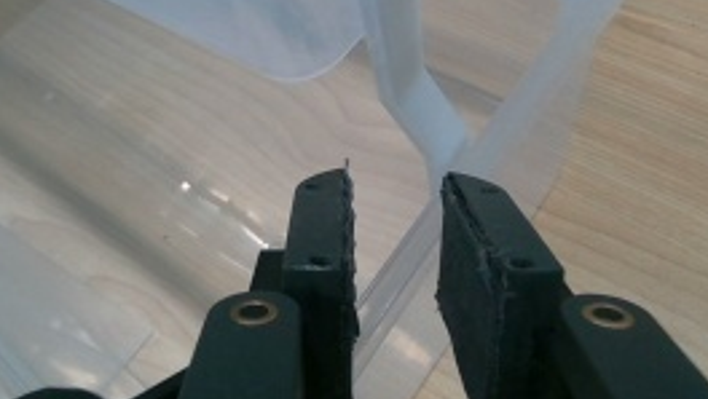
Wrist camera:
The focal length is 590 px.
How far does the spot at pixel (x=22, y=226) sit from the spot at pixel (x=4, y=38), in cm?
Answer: 14.0 cm.
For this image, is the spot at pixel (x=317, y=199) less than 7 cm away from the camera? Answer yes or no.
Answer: No.
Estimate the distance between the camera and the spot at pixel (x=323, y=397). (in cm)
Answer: 8.0 cm.
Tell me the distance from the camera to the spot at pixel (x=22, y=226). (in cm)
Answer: 25.6 cm.
